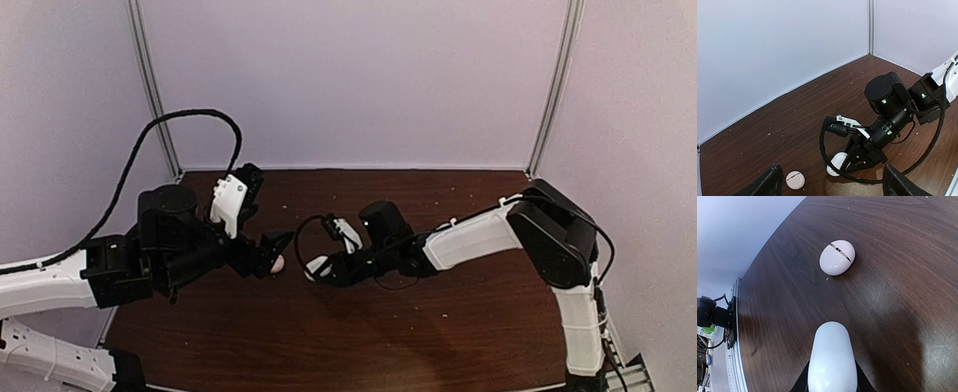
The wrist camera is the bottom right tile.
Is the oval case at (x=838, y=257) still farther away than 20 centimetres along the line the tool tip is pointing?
No.

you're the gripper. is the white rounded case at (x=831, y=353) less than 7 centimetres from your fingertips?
Yes.

